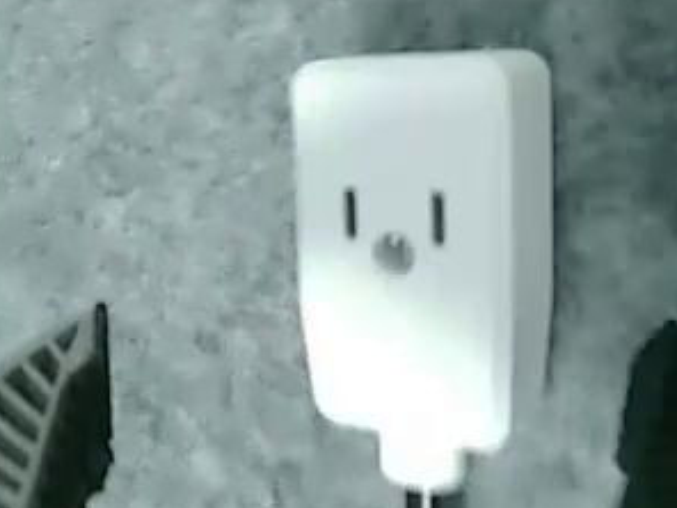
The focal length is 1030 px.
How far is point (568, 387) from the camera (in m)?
0.145
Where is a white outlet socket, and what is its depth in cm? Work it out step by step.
Position in the image: (419, 236)
Edges: (418, 54), (438, 491)
Size in pixels = √((438 − 418)² + (491 − 54)²) = 437 px
Actual size ≈ 6.0 cm
Depth = focal length × actual size / size in pixels = 1030 × 6.0 / 437 = 14.1 cm
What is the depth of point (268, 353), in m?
0.172
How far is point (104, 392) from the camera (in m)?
0.114
